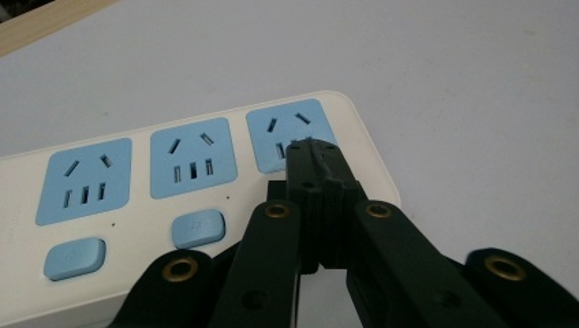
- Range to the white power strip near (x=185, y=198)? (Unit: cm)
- Approximately 11.2 cm.
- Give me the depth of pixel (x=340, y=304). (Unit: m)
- Approximately 0.117 m.
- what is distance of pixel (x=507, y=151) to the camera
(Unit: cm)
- Approximately 15.4 cm.
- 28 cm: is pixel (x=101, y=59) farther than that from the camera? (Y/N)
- N
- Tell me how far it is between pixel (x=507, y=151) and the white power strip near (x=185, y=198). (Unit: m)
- roughly 0.161 m
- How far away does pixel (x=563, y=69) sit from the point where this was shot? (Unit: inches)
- Roughly 7.3 in.
